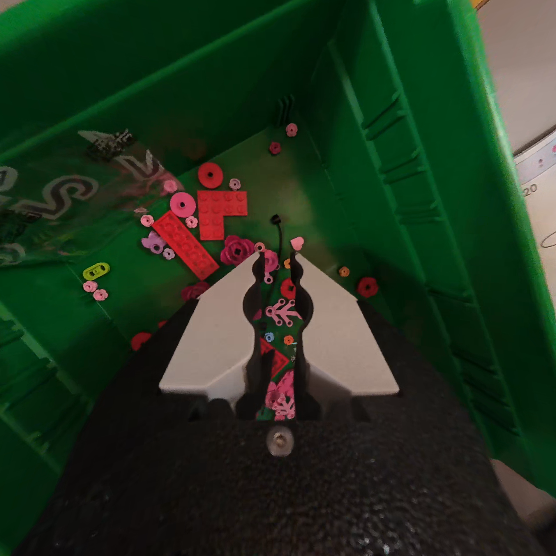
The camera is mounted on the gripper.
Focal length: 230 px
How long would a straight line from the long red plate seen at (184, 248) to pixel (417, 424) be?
about 0.151 m
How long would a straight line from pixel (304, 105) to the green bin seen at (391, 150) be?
about 0.070 m
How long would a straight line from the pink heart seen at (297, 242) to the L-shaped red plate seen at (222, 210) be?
about 0.056 m
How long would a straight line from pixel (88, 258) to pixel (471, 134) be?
about 0.206 m
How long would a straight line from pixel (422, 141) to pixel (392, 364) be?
about 0.086 m
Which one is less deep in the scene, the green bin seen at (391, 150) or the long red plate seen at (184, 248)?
the green bin
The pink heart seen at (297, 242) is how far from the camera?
about 0.168 m
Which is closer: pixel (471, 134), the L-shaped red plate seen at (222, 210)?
pixel (471, 134)
